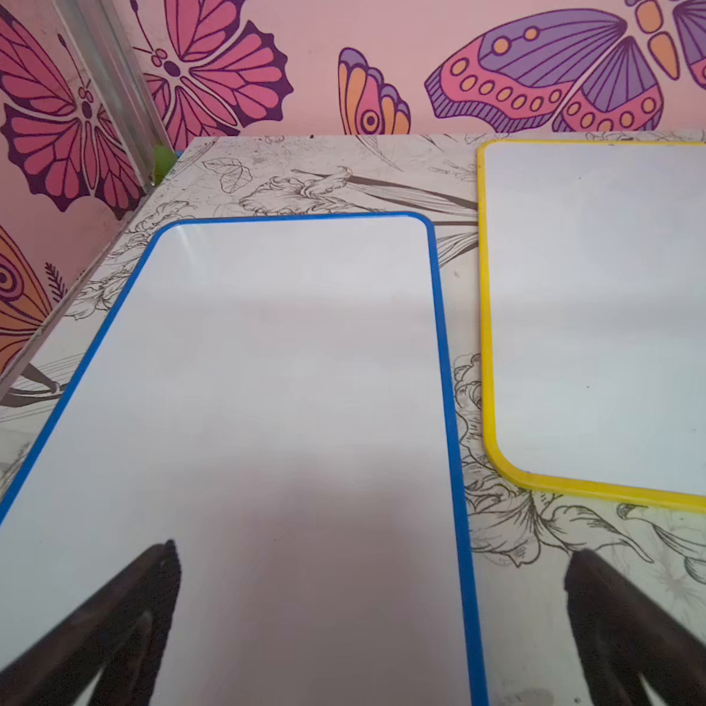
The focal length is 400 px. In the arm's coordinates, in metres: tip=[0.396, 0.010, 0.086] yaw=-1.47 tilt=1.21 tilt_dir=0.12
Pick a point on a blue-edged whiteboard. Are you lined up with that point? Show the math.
Blue-edged whiteboard: pixel (266, 397)
Where the gripper would land if lowered straight down: (383, 627)
Gap right in the picture: about -0.061 m
Gap up in the picture: about 0.097 m
Picture right, in the arm's axes = (cos(yaw), sin(yaw)) = (cos(-1.47), sin(-1.47)) = (0.101, -0.995)
Picture up, in the arm's axes = (-sin(yaw), cos(yaw)) = (0.995, 0.101)
Move = gap right * picture right + gap up * picture up = -0.061 * (0.101, -0.995) + 0.097 * (0.995, 0.101) = (0.090, 0.070) m
Target = tip + move = (0.396, 0.010) + (0.090, 0.070) = (0.486, 0.080) m
Length of the move = sqrt(0.090^2 + 0.070^2) = 0.114 m
Lined up (within 0.02 m)? 0.114 >= 0.02, so no
